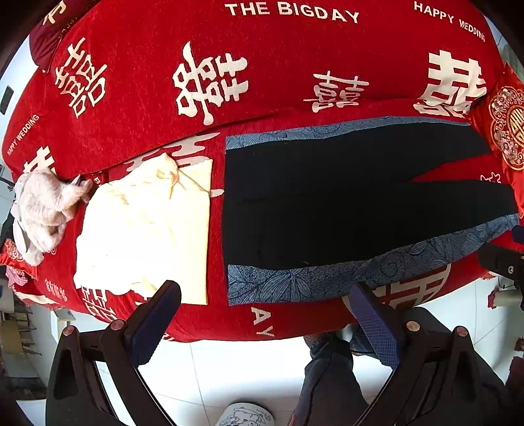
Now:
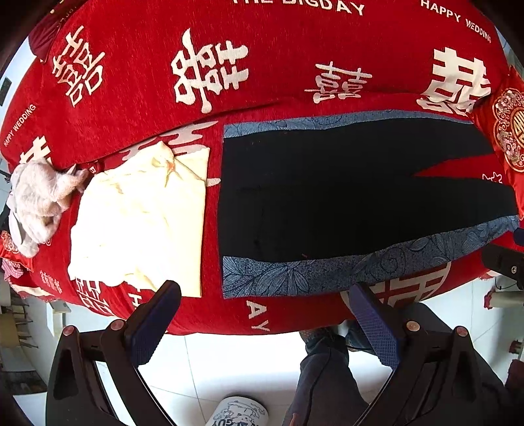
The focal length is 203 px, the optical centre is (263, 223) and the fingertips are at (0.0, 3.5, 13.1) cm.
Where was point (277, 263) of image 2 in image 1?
[280, 271]
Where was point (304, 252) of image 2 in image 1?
[306, 259]
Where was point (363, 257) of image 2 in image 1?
[363, 263]
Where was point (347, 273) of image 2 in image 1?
[348, 278]
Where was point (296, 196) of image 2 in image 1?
[297, 205]
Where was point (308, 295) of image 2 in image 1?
[311, 300]
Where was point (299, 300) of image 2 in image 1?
[302, 306]
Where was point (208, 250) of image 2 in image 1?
[213, 259]
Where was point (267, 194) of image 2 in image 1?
[269, 204]
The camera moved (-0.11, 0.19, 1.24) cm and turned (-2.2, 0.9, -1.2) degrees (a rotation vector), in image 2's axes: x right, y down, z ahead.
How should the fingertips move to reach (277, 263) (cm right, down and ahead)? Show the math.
Match in image 1: (280, 271)
Lens distortion: small
Corrected for the turn = (280, 271) rotated by (2.2, -0.9, 1.2) degrees = (276, 263)
Shift in x = 276 − 277 = -1 px, too small to triangulate
Depth by eye ≈ 31.3 cm
Right of the camera ≈ 2.1 cm
Down from the camera ≈ 6.4 cm
Offset = (right, down, depth) − fingertips = (2.1, 6.4, 31.3) − (0.0, 3.5, 13.1) = (2.1, 2.9, 18.2) cm
Between the fingers? no
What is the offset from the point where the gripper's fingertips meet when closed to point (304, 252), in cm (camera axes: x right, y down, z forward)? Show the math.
Match in image 1: (306, 259)
Lens distortion: small
Corrected for the turn = (306, 259) rotated by (2.2, -0.9, 1.2) degrees = (302, 252)
Shift in x = 302 − 304 = -2 px, too small to triangulate
Depth by eye ≈ 31.2 cm
Right of the camera ≈ 6.4 cm
Down from the camera ≈ 4.6 cm
Offset = (right, down, depth) − fingertips = (6.4, 4.6, 31.2) − (0.0, 3.5, 13.1) = (6.4, 1.1, 18.1) cm
Between the fingers? no
